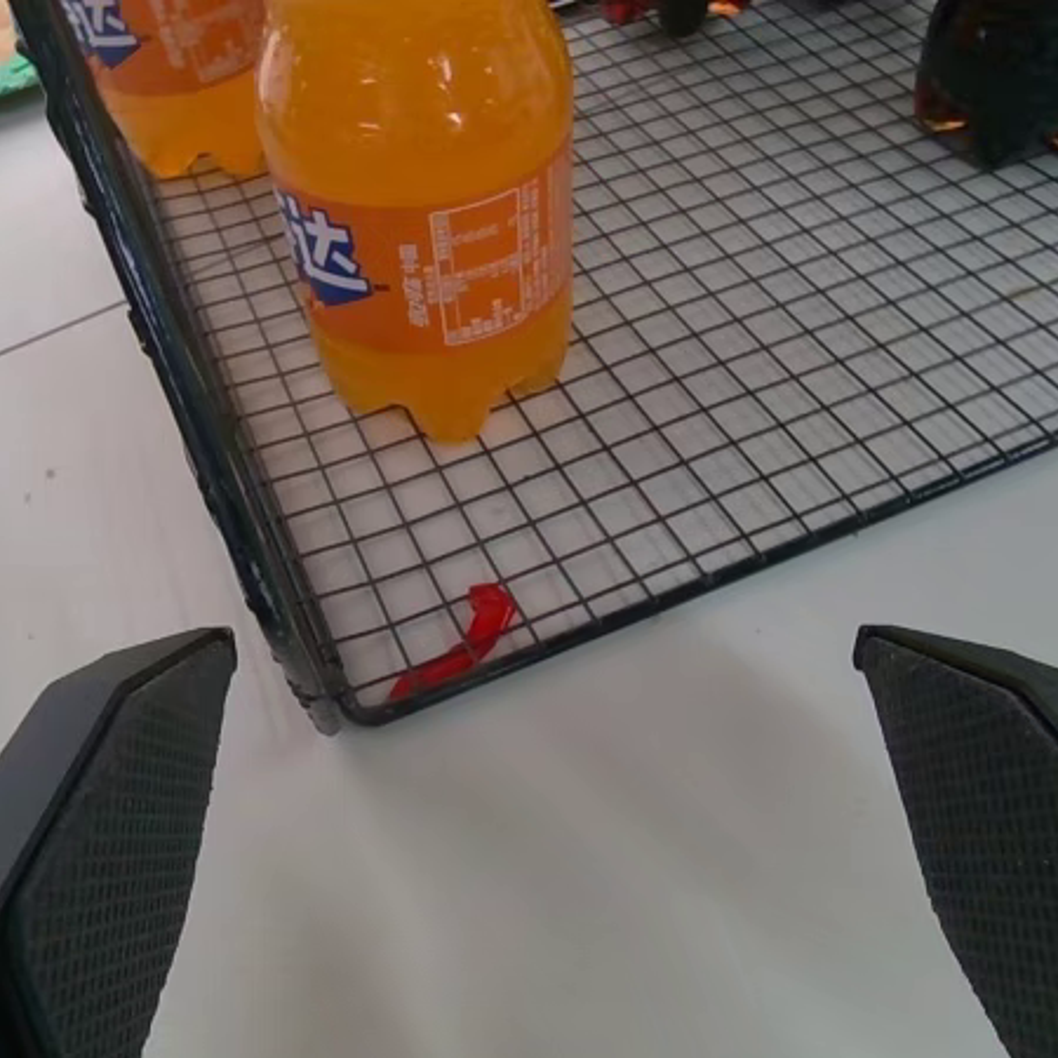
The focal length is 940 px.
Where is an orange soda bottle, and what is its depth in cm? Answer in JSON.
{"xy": [419, 203], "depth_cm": 17.1}
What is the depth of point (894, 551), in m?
0.194
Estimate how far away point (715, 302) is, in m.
0.248
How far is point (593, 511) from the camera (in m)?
0.211
